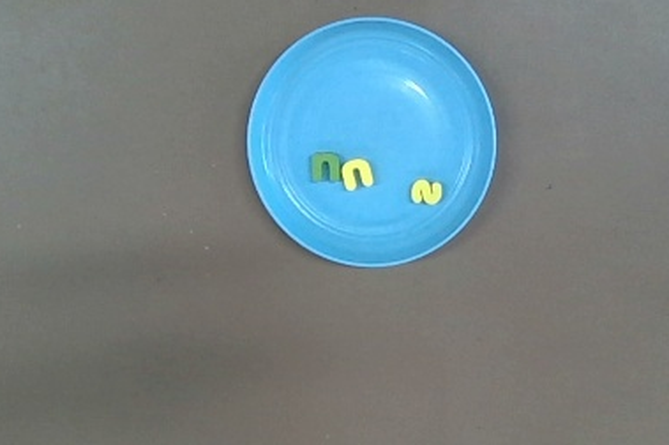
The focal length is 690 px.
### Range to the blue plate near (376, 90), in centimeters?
I'd say 55.4 cm.

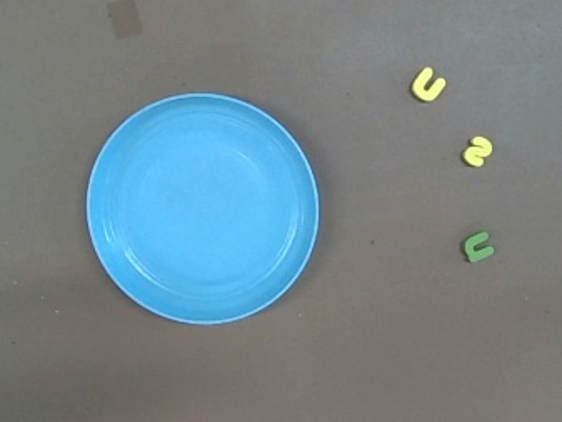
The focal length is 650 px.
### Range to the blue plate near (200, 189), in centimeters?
I'd say 56.8 cm.

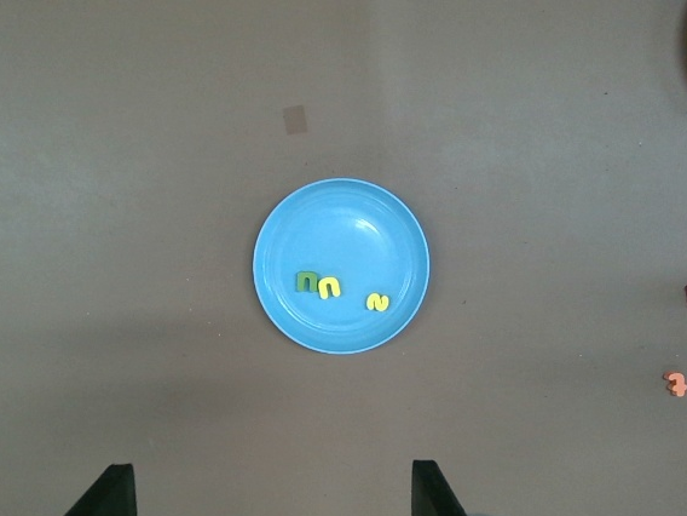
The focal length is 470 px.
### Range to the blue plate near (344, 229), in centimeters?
I'd say 53.9 cm.

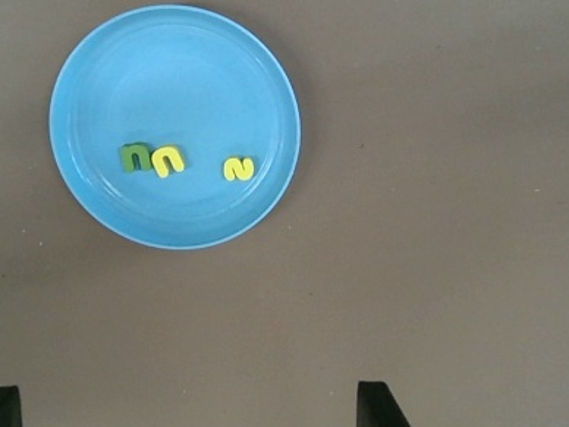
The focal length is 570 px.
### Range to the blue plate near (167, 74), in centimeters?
I'd say 45.1 cm.

